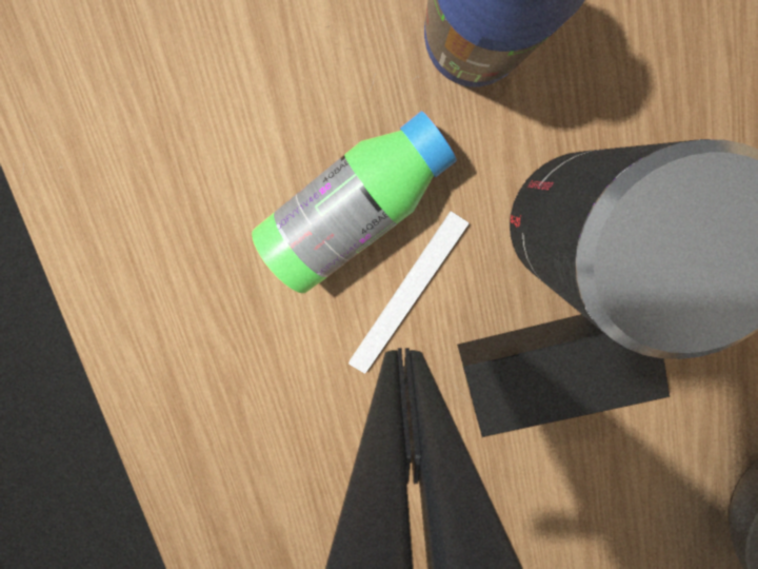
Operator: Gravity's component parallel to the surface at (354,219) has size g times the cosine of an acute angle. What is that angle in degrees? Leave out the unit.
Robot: 73
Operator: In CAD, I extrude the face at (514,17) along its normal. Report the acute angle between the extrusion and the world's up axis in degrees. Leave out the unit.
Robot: 60
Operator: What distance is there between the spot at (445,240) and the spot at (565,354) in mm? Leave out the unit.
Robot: 88
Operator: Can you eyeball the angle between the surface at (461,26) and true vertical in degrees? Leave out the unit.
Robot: 1
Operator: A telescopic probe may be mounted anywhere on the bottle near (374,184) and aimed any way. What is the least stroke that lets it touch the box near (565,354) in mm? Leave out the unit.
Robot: 82
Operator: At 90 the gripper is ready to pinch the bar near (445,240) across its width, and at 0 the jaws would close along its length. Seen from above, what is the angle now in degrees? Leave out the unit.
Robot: 58
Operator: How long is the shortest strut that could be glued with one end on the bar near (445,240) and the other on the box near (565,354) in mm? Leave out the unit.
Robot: 37
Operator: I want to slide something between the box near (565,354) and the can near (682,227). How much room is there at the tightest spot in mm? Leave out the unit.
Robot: 18
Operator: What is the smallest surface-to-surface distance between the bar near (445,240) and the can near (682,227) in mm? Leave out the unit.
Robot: 22
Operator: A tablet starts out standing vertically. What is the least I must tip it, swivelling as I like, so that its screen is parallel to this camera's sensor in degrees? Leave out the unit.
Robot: 75
